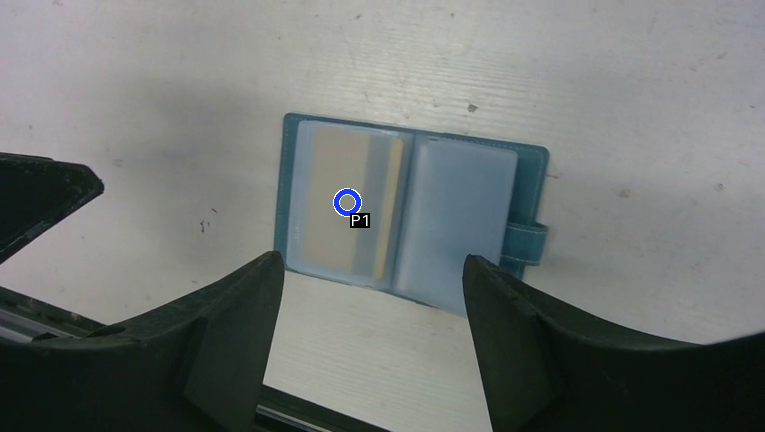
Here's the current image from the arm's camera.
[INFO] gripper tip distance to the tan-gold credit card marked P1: 93 mm.
